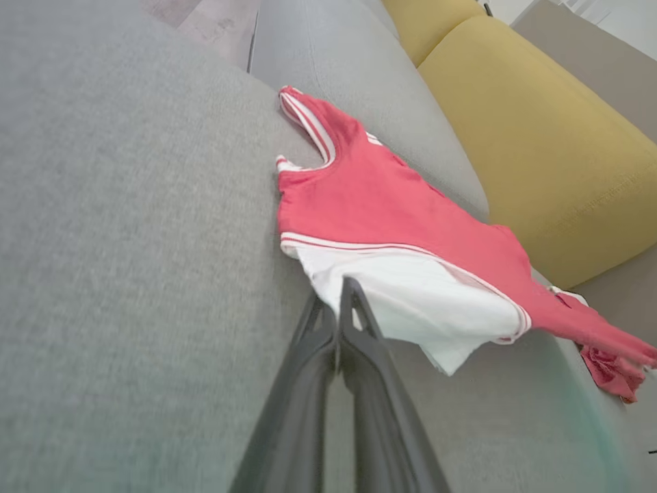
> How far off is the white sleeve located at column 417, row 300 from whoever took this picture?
About 152 millimeters
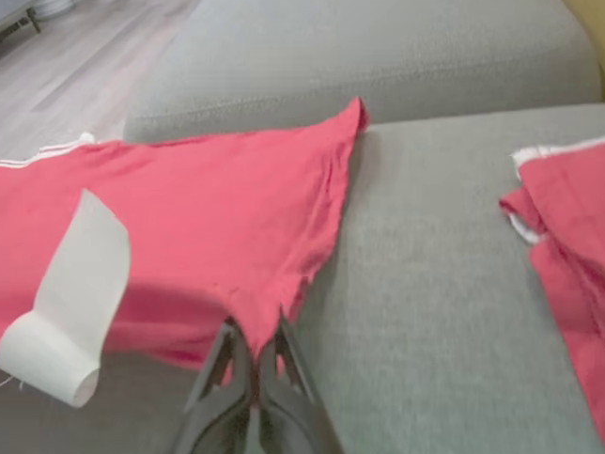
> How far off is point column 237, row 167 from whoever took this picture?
About 296 millimeters
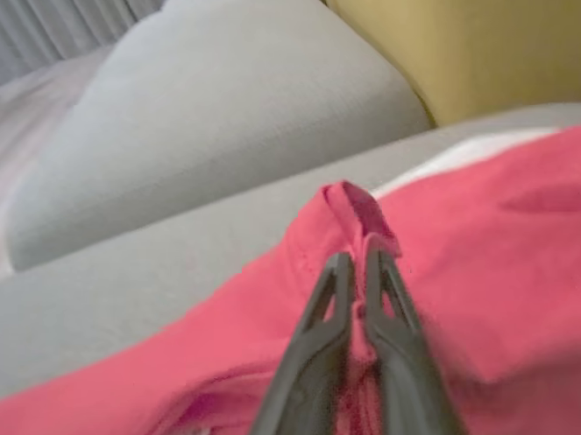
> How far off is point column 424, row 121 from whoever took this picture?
About 534 millimeters
